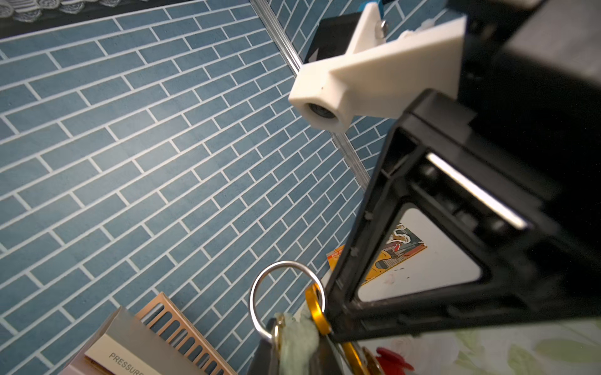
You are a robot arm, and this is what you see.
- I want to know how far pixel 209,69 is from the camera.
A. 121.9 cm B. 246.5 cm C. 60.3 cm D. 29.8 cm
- C
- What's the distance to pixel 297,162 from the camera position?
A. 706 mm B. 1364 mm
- A
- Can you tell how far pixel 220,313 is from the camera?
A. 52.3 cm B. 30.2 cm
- A
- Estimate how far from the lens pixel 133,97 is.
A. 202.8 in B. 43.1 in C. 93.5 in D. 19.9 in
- D
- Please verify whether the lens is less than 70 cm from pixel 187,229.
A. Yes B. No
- A
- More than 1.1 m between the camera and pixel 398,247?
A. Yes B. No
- B
